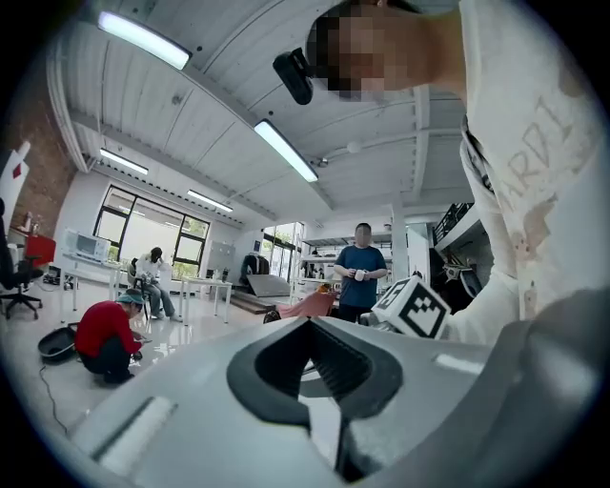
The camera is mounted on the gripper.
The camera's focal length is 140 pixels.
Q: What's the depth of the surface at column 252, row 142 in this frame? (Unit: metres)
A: 1.84 metres
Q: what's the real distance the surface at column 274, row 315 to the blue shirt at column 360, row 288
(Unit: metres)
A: 1.38 metres
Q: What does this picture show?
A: A fisheye view from a gripper shows a bright workshop-like room with several people, including one close to the camera, along with tables, windows and ceiling lights.
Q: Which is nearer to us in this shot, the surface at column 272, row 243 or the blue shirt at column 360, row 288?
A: the blue shirt at column 360, row 288
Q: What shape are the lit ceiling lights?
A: They are long, narrow rectangles.
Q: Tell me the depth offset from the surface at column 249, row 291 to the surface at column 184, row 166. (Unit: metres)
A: -2.72 metres
